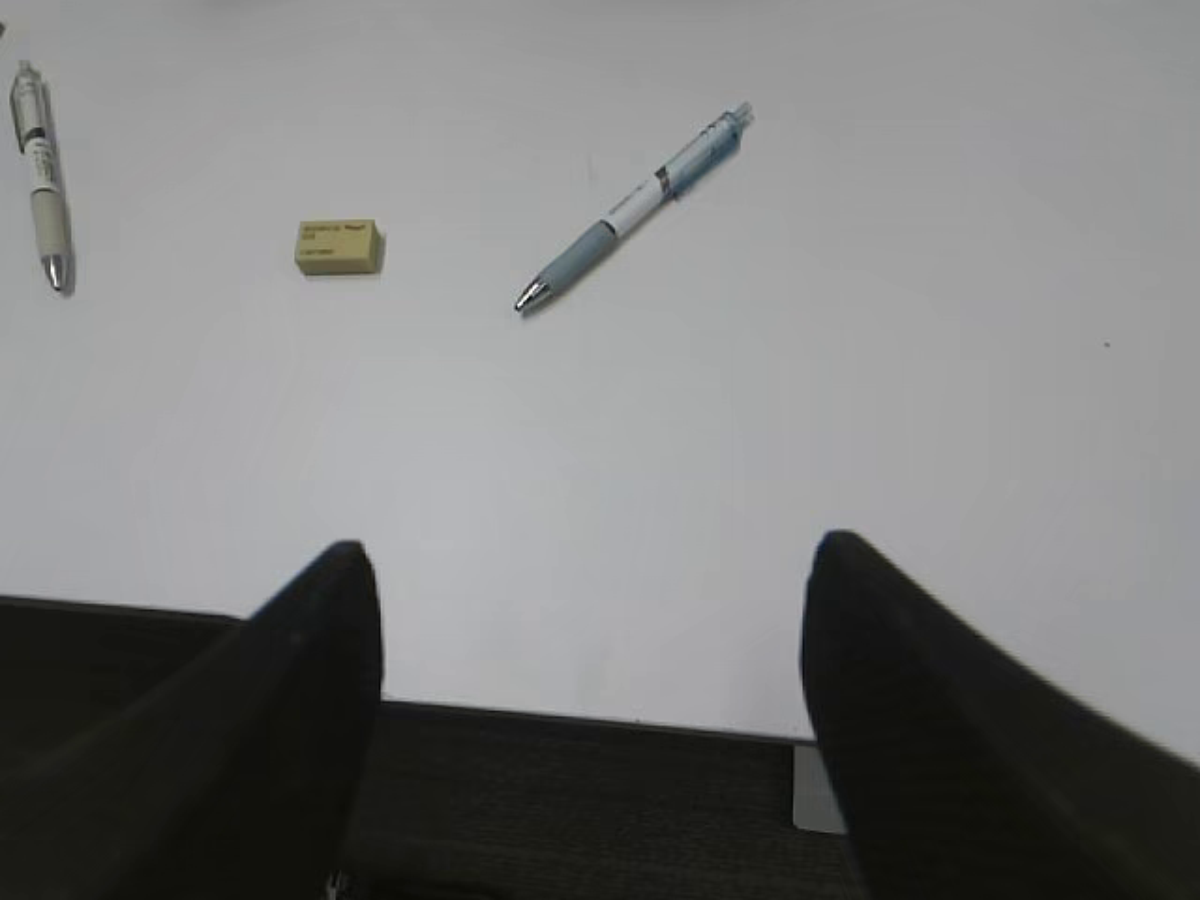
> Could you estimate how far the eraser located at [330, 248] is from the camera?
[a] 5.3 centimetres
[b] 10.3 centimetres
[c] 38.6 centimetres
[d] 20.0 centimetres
c
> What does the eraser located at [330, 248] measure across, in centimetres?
2.2 centimetres
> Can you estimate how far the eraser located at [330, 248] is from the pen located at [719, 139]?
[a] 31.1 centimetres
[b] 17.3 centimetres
b
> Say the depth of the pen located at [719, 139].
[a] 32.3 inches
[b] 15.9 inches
b
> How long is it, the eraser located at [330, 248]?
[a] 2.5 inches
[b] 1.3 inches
b
